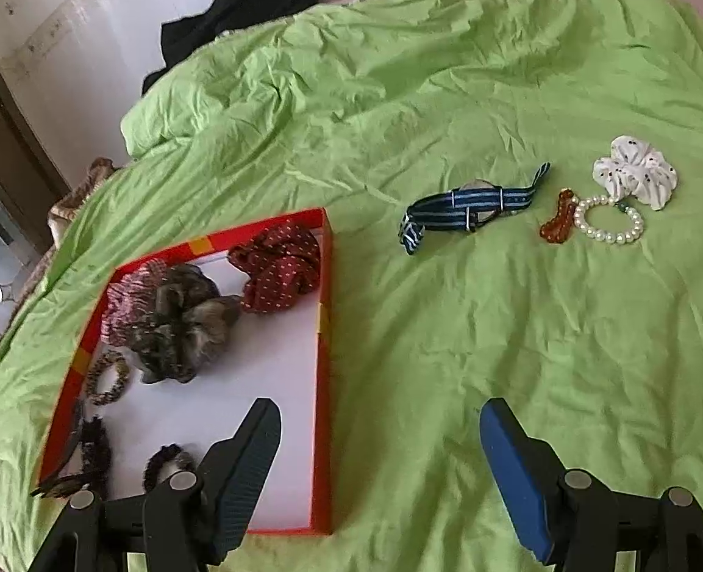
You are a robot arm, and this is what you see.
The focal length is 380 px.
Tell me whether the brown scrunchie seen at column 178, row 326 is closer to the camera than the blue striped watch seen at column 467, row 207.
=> Yes.
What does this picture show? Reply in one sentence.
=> A gripper is held over a bed with a green cover, where a red-edged tray holds several scrunchies and hair ties, and a striped strap, a beaded bracelet and a white dotted scrunchie lie beside it.
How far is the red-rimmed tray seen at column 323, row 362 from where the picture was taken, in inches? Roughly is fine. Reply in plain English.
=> The red-rimmed tray seen at column 323, row 362 has a depth from the camera of 9 inches.
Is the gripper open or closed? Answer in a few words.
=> It is open.
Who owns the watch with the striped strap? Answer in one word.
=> Unknown
